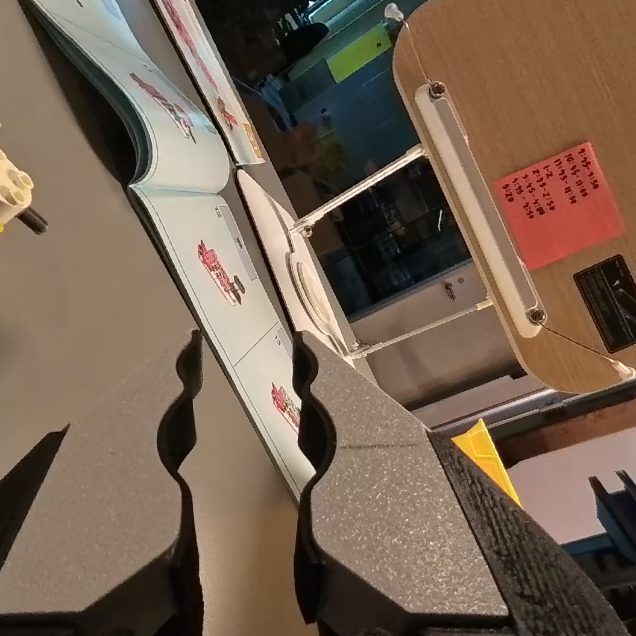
which one closer to camera, the spot at (x=313, y=267) or the wooden panel located at (x=609, y=137)? Tell me briefly.
Answer: The wooden panel located at (x=609, y=137), I think.
Based on this photo, what's the distance between the wooden panel located at (x=609, y=137) and the spot at (x=525, y=270)? Tell me briefly.
Answer: 12.8 centimeters
Quick check: how far is the spot at (x=256, y=213) from the spot at (x=313, y=267)? Tell me briefly.
Answer: approx 16.7 centimeters
If I'm looking through this camera, how far away is the spot at (x=368, y=592)? Tell me briefly.
Answer: Depth: 6.3 centimeters.
How much further from the lens than the spot at (x=28, y=258) is the spot at (x=595, y=486)? Tell me briefly.
Answer: Depth difference is 225.2 centimeters.
Could you estimate how far the spot at (x=525, y=270) is from the camera? Tell me briefly.
Answer: It's 40.6 centimeters away.
